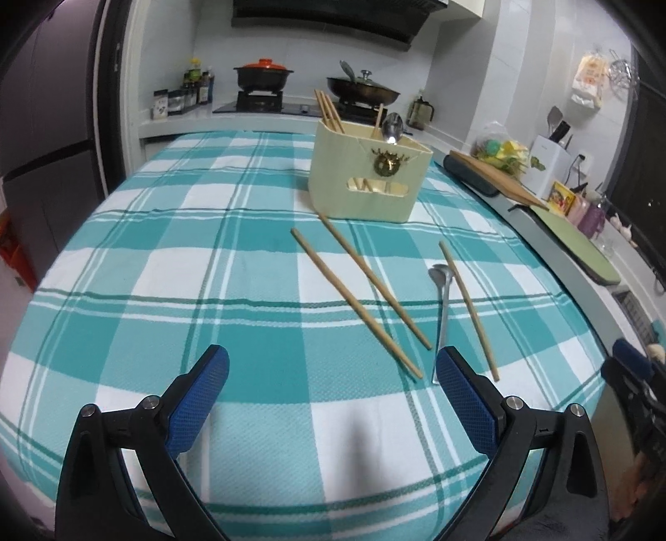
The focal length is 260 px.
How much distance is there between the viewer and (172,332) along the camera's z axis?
0.185m

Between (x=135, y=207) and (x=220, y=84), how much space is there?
1.092 meters

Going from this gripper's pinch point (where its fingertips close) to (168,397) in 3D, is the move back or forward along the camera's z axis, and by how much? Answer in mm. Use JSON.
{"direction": "back", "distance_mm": 63}

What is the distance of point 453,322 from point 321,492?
0.212m

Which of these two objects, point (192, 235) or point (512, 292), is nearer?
point (192, 235)

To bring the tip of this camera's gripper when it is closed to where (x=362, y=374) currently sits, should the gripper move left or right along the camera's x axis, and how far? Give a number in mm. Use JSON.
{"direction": "right", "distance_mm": 25}

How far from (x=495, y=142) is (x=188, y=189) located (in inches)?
40.96

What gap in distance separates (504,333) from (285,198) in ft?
1.199

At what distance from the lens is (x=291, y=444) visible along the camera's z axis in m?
0.142

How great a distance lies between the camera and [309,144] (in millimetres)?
655

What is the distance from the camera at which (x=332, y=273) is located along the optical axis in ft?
0.892

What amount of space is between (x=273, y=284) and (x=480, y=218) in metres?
0.487

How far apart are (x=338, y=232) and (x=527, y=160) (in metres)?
0.940

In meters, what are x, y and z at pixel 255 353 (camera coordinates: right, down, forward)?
(-0.059, 0.061, 0.191)

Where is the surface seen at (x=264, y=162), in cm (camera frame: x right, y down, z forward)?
(-14.2, -24.1, 49.7)

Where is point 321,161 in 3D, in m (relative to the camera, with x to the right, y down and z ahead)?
(-0.013, -0.160, 0.334)

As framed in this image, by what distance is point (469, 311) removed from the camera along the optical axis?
0.271m

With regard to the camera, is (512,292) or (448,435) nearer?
(448,435)

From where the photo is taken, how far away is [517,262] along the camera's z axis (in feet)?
1.279

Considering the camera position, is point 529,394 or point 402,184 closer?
point 529,394

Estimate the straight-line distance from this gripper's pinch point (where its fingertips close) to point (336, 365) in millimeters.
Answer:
75

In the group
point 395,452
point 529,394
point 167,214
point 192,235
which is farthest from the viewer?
point 167,214

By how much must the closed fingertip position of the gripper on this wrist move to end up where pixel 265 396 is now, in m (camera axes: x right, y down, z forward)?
(-0.046, 0.051, 0.035)

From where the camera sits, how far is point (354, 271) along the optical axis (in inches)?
11.24

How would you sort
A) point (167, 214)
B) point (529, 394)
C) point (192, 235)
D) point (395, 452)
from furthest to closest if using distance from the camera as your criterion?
point (167, 214)
point (192, 235)
point (529, 394)
point (395, 452)

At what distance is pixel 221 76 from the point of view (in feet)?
2.989

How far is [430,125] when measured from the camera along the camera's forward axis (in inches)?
43.75
